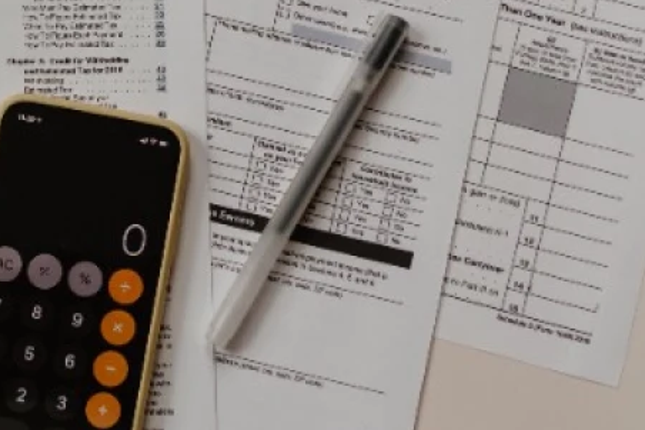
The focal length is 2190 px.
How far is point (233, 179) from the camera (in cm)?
80.1
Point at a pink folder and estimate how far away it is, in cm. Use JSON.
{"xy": [481, 406], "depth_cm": 79.4}
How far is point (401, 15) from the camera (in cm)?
81.0
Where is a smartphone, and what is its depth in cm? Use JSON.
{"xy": [57, 307], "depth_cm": 78.7}
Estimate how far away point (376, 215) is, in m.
0.80
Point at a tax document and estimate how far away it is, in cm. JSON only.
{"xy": [296, 35], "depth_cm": 80.8}
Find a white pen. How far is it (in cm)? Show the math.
Position in the image: (308, 175)
Opposite edges: (211, 346), (398, 17)
Apparent span = sqrt((398 - 211)**2 + (346 - 17)**2) = 378 px
Actual span ~ 13.7 cm
Depth = focal length * actual span / apparent span = 2190 * 13.7 / 378 = 79.4 cm
